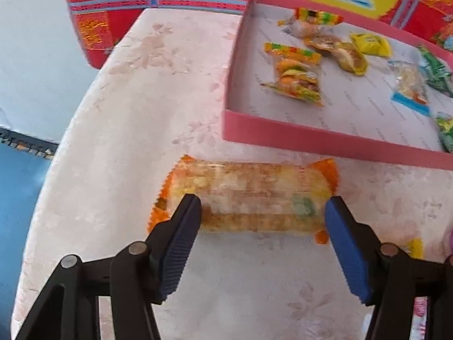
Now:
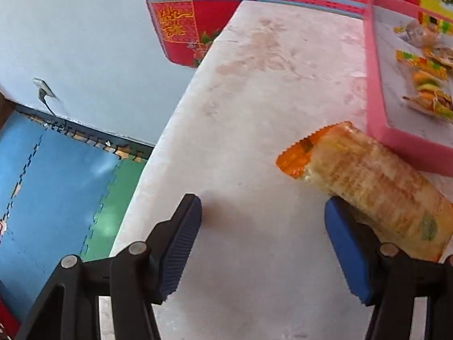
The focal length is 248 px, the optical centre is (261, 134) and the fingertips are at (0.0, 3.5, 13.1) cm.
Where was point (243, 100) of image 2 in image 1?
[125, 93]
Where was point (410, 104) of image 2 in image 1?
[273, 90]
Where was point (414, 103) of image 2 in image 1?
[273, 88]
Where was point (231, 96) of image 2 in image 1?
[116, 91]
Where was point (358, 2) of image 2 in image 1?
[246, 1]
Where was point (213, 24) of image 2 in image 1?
[123, 31]
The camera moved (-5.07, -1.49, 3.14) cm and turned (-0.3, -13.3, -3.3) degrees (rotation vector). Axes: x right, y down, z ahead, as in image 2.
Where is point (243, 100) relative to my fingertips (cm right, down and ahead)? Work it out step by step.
Same point in image 1: (125, 93)
Lens distortion: too large to triangulate
Depth by eye ≈ 16.0 cm
Right of the camera = (x − centre x) × depth / focal length = (243 − 261) × 16.0 / 248 = -1.2 cm
Down from the camera = (y − centre y) × depth / focal length = (100 − 134) × 16.0 / 248 = -2.2 cm
From the fingertips = (right, down, depth) − fingertips = (-1.2, -2.2, 16.0) − (0.0, 3.5, 13.1) = (-1.2, -5.7, 2.9) cm
Between the fingers? no
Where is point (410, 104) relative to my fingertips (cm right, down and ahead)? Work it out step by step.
Same point in image 1: (273, 90)
Lens distortion: too large to triangulate
Depth by eye ≈ 14.2 cm
Right of the camera ≈ 9.9 cm
Down from the camera ≈ -2.0 cm
From the fingertips = (right, down, depth) − fingertips = (9.9, -2.0, 14.2) − (0.0, 3.5, 13.1) = (9.9, -5.5, 1.1) cm
Between the fingers? no
